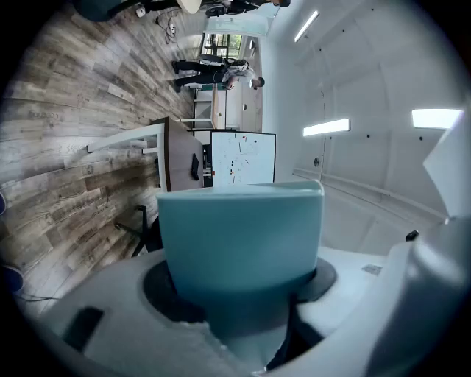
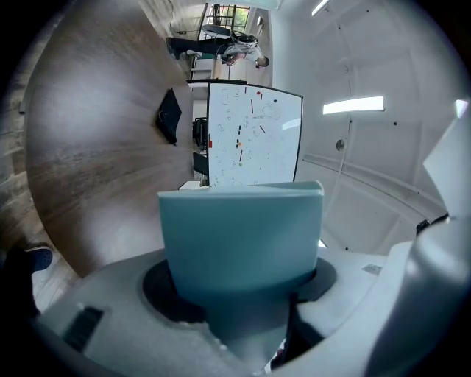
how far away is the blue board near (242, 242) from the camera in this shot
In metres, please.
0.05
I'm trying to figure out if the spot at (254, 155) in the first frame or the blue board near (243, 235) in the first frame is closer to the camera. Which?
blue board near (243, 235) in the first frame
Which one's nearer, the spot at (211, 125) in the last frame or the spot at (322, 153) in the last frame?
spot at (211, 125) in the last frame
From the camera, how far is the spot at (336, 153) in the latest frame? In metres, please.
2.14
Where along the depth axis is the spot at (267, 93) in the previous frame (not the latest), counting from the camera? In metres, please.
2.82
